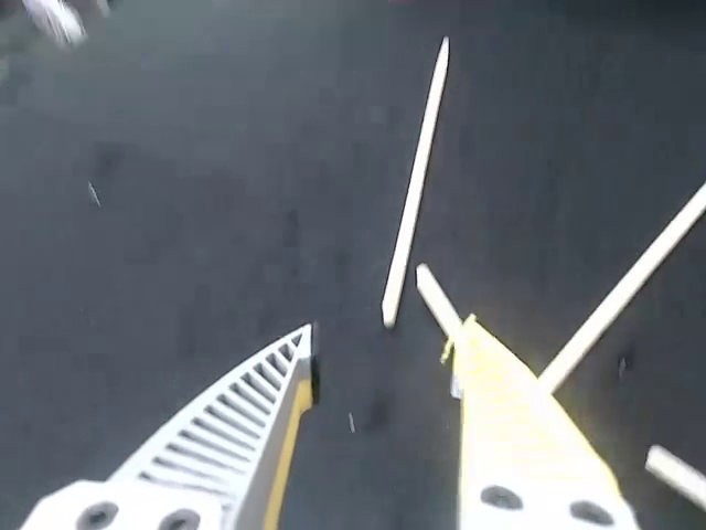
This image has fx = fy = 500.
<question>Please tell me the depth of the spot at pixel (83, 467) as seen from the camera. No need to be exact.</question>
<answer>~22 cm.</answer>
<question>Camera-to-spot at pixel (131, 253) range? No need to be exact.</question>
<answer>~28 cm.</answer>
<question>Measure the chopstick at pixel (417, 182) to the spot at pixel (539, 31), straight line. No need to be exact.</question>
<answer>~15 cm.</answer>
